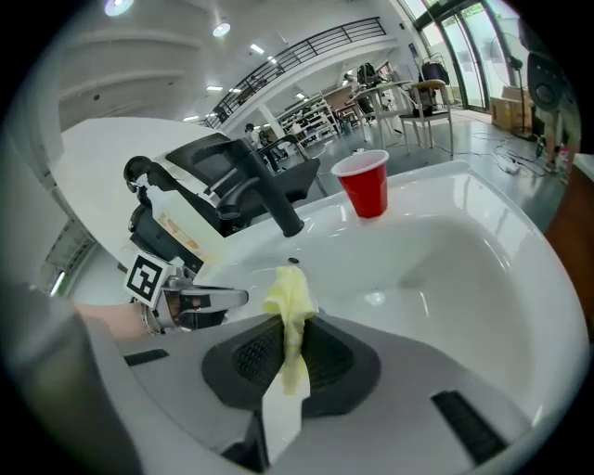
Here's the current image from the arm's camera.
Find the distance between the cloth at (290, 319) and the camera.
0.087 m
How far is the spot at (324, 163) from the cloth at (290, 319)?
2.520 m
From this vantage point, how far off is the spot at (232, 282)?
0.349 m
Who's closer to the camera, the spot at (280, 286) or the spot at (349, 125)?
the spot at (280, 286)
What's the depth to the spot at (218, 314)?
0.204 m
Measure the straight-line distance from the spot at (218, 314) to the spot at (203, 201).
0.851 m
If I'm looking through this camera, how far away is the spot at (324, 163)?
2.143 m
